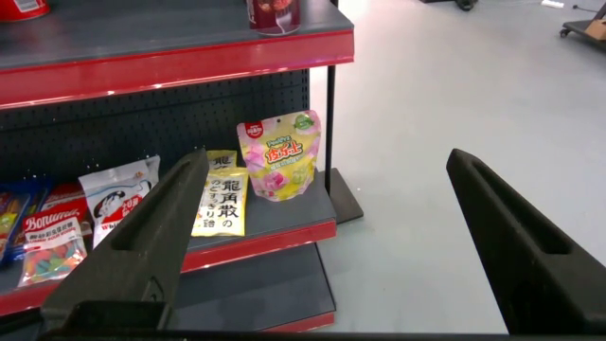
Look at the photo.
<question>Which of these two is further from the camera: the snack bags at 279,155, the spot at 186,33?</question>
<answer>I'd go with the snack bags at 279,155.</answer>
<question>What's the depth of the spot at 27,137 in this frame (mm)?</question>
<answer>Close to 696 mm.</answer>
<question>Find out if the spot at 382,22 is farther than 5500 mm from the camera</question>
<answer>No</answer>
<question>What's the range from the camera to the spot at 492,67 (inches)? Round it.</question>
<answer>84 in, roughly.</answer>
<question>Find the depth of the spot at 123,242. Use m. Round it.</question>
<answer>Approximately 0.08 m.</answer>
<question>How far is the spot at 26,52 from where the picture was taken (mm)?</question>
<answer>The depth is 353 mm.</answer>
